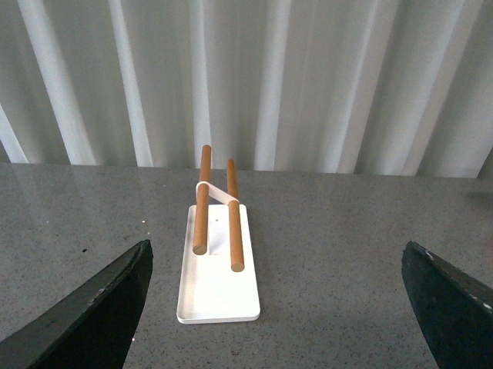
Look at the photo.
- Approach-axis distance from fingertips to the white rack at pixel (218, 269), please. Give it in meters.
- 0.259 m
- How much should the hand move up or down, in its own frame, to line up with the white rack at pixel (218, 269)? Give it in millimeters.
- Down by 263 mm
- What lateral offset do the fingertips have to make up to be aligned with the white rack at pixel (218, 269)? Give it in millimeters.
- Left by 50 mm
